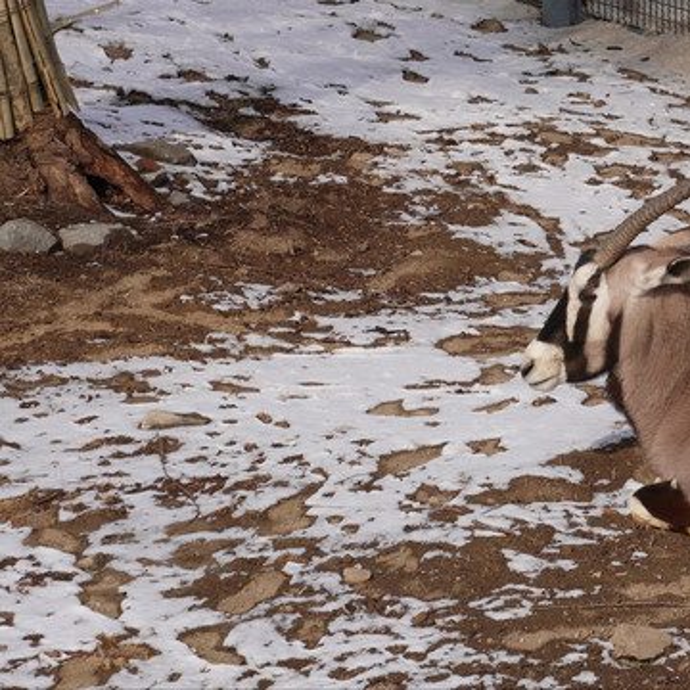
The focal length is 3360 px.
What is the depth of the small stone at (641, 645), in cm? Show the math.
Edge pixels: (610, 638), (672, 646)
Real size: about 17.0 cm
Size in pixels = sqrt((672 - 610)^2 + (646 - 638)^2) = 63 px
Depth = focal length * real size / size in pixels = 3360 * 17.0 / 63 = 906.7 cm
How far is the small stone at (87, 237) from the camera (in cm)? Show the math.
Edge pixels: (59, 239), (124, 230)
Real size: about 29.5 cm
Size in pixels = sqrt((124 - 59)^2 + (239 - 230)^2) = 66 px
Depth = focal length * real size / size in pixels = 3360 * 29.5 / 66 = 1501.8 cm
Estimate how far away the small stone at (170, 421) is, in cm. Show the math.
Edge pixels: (140, 420), (211, 420)
Real size: about 25.9 cm
Size in pixels = 211 - 140 = 71 px
Depth = focal length * real size / size in pixels = 3360 * 25.9 / 71 = 1225.7 cm
